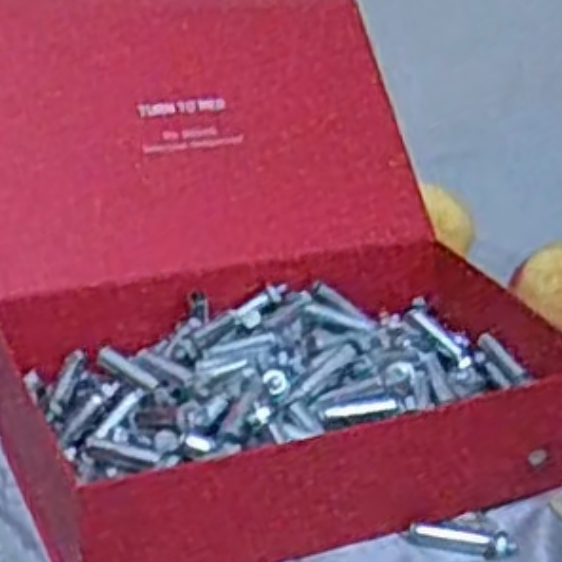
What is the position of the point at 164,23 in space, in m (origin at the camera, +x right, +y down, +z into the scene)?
(-0.075, -0.165, 0.756)

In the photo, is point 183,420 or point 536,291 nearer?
point 183,420

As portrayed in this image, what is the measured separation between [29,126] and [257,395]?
0.728ft

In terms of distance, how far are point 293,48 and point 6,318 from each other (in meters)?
0.268

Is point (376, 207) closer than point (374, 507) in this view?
No

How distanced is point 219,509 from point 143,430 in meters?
0.059

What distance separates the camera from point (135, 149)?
2.356 feet

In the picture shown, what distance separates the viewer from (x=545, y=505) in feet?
2.072

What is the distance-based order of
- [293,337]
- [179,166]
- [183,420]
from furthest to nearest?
[179,166]
[293,337]
[183,420]

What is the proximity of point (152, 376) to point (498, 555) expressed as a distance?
20.8 centimetres

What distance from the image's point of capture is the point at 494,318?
0.702 meters

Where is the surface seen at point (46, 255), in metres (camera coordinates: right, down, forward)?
(-0.136, -0.015, 0.672)

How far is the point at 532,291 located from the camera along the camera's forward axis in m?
0.759

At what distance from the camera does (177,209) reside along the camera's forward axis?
28.50 inches

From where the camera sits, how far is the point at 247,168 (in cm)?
73.9

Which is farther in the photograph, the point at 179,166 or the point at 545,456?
the point at 179,166

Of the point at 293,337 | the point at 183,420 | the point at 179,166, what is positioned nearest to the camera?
the point at 183,420

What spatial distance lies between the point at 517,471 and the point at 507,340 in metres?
0.094

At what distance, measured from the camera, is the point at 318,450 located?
59.5 cm

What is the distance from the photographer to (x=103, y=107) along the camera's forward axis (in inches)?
28.19

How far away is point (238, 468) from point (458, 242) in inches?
13.81

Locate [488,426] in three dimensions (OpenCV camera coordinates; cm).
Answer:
(11.3, 7.9, 62.1)

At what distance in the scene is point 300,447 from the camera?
23.26 inches
